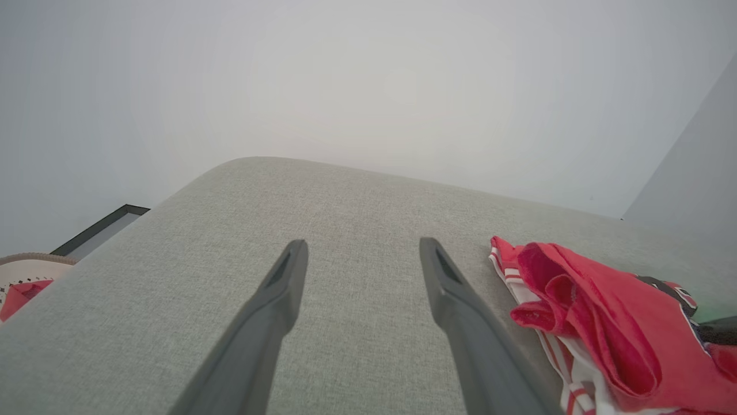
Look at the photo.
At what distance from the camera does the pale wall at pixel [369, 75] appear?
Roughly 59.1 cm
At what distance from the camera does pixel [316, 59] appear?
Roughly 58.8 cm
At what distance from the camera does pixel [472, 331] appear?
Roughly 6.6 cm
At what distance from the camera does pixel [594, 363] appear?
Roughly 15.7 cm
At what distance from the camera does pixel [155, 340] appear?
Roughly 19.7 cm
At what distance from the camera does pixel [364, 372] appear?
Roughly 19.3 cm
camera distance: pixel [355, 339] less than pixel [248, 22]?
Yes
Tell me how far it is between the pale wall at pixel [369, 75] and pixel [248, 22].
Roughly 26.9 cm
